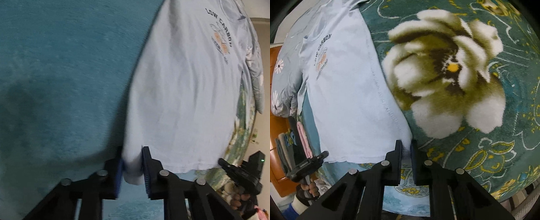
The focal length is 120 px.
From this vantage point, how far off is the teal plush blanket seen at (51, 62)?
3.0 inches
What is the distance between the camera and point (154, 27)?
4.3 inches
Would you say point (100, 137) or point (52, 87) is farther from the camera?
point (100, 137)
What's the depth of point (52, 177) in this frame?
3.6 inches
